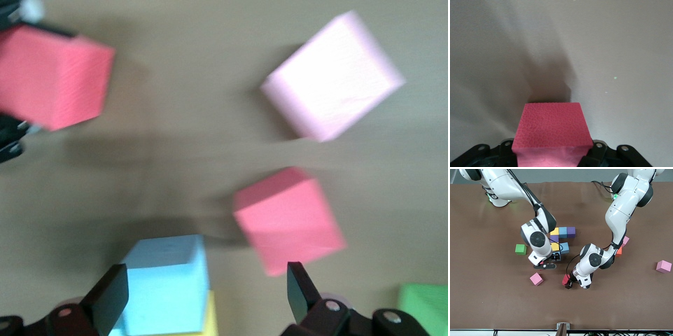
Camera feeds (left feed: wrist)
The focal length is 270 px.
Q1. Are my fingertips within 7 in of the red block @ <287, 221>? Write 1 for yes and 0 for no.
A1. 1

